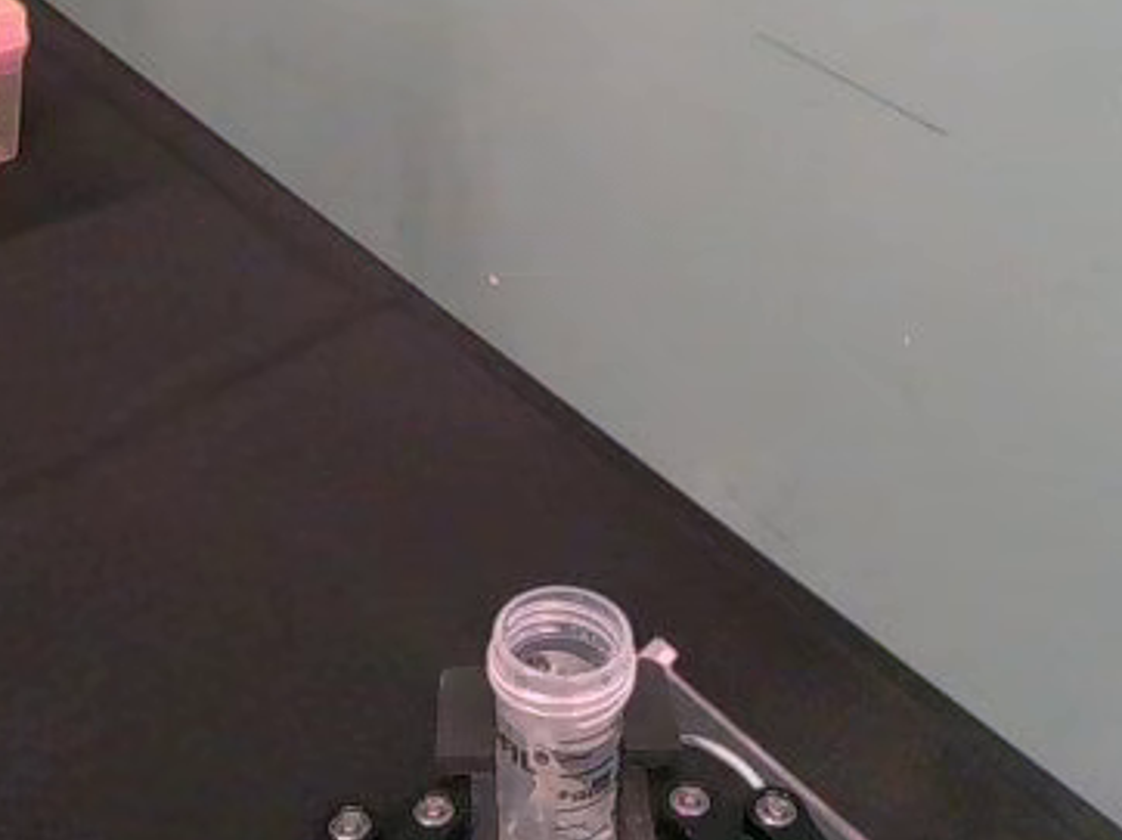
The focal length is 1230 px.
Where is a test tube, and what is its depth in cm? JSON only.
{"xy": [559, 646], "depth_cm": 15.0}
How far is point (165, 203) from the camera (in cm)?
40.0
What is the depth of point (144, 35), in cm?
104.8
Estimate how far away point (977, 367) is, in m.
0.669
